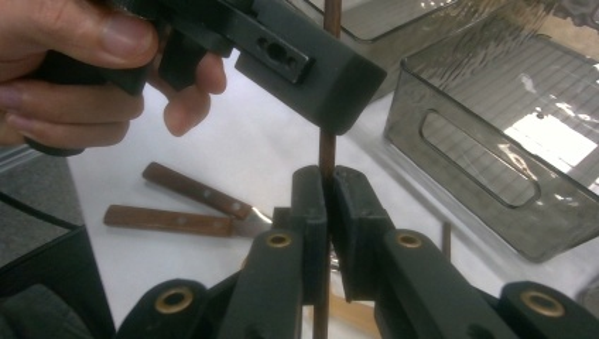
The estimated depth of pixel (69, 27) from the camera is 0.10 metres.
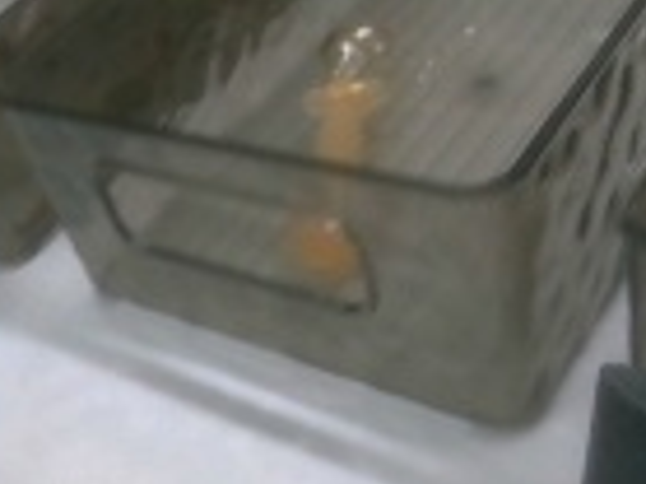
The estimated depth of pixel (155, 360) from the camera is 0.29 metres.
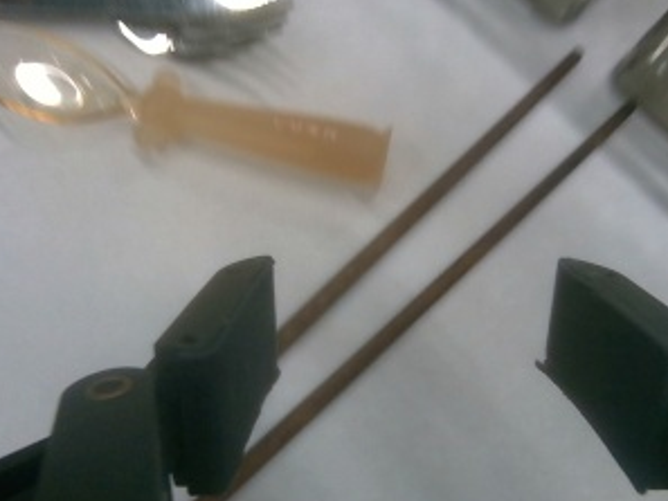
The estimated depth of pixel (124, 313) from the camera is 0.15 metres.
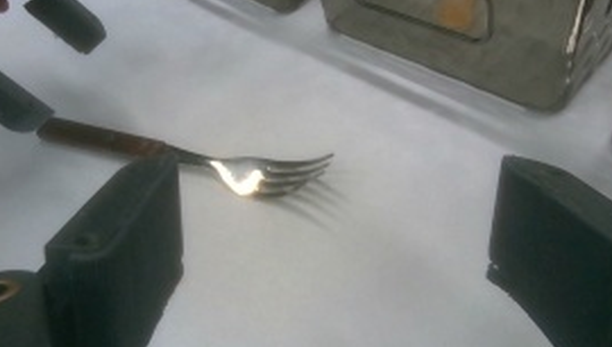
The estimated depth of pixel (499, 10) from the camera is 0.20 metres.
